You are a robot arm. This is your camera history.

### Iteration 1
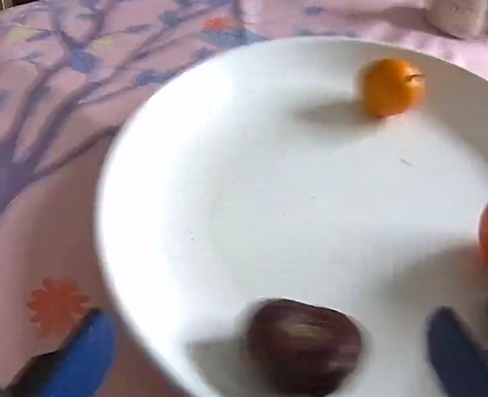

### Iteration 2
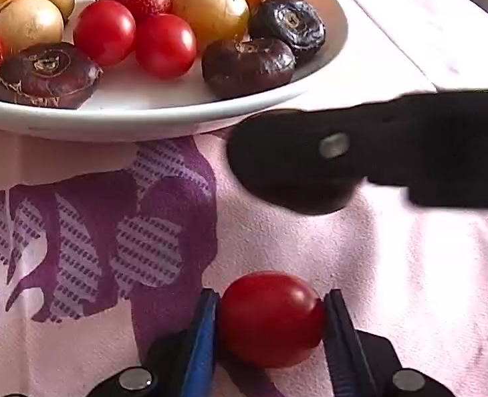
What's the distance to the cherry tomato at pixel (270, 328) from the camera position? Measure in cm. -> 10.8
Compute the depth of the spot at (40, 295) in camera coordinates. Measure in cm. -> 12.1
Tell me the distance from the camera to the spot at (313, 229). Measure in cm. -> 16.0
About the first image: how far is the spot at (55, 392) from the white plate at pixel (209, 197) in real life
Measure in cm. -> 13.9
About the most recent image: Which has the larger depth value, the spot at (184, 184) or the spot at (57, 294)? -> spot at (184, 184)
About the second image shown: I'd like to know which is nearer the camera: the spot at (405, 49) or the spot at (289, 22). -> spot at (289, 22)
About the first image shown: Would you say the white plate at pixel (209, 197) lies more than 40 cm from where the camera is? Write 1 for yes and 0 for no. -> 0
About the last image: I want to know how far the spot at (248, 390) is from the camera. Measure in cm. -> 11.5
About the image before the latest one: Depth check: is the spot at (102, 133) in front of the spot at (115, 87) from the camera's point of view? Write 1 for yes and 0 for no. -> 1
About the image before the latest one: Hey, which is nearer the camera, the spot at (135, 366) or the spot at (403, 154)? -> spot at (135, 366)
